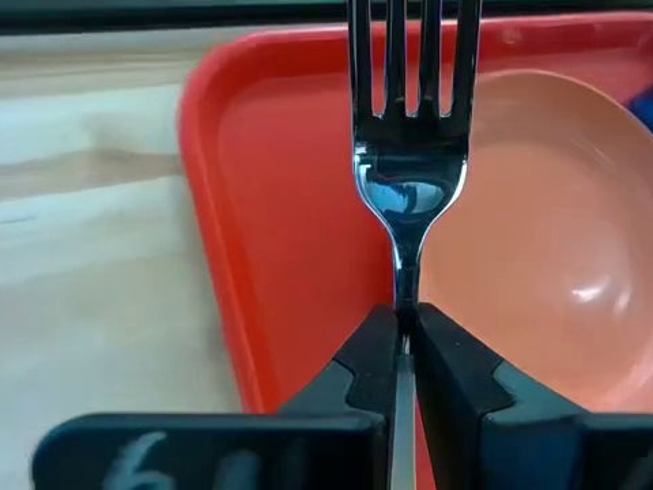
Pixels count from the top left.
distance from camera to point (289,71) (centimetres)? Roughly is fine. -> 29
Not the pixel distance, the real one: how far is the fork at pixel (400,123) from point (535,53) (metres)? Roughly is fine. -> 0.32
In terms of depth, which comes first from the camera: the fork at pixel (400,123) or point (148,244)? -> fork at pixel (400,123)
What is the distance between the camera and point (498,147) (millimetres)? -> 309
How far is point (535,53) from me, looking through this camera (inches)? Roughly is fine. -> 14
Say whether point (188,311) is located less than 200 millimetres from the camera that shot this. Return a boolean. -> false
